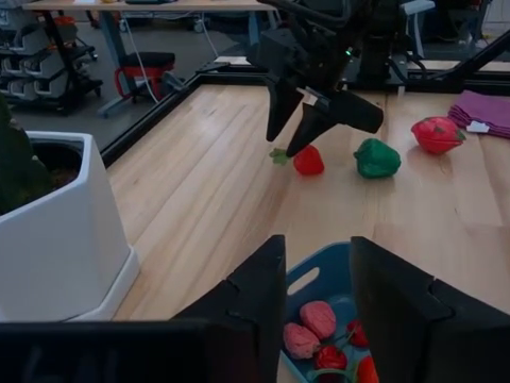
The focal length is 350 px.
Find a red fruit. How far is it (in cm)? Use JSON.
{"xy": [309, 165], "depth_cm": 44.6}
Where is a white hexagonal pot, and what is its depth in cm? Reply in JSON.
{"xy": [43, 264], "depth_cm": 24.1}
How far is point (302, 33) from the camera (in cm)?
33.7
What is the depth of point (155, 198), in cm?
44.0
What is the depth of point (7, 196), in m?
0.233
